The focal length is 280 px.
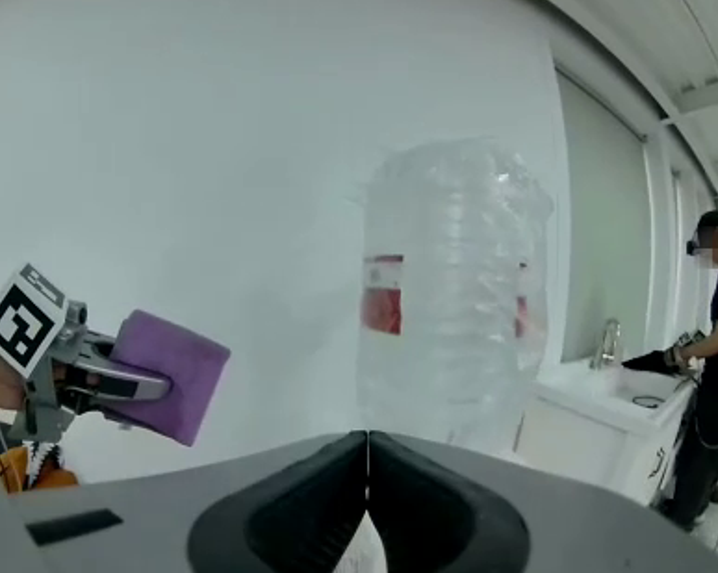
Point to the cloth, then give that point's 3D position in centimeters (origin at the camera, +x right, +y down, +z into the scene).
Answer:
[169,368], at (-20.7, 8.8, 27.0)

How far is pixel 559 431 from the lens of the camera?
0.756 m

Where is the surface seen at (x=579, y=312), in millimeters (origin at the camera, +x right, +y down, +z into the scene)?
(1118, 131, 1180)

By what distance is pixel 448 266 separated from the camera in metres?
0.305

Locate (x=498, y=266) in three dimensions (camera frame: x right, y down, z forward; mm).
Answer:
(163, -24, 304)

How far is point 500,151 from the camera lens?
30.9cm

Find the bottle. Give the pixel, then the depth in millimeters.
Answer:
[451, 301], 303 millimeters

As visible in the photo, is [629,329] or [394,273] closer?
[394,273]

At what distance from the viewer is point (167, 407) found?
0.259m

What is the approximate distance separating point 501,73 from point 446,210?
1090mm

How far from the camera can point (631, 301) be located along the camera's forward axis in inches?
54.61

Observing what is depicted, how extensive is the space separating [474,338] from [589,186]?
5.183ft

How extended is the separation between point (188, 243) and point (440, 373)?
2.197 ft

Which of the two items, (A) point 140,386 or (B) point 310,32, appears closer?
(A) point 140,386

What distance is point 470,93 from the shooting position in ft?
2.818

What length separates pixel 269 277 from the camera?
2.342ft

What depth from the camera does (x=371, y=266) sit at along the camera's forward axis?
0.369 m

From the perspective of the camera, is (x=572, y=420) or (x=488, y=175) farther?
(x=572, y=420)

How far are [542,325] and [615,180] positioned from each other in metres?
1.859
